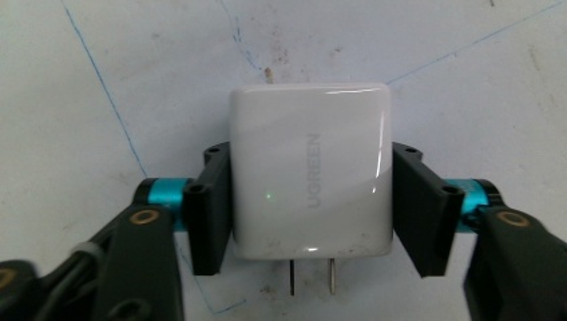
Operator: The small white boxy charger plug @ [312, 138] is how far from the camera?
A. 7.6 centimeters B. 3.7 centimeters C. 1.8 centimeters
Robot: A.
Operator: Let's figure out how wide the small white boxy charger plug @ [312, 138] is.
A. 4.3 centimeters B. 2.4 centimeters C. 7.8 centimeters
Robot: A.
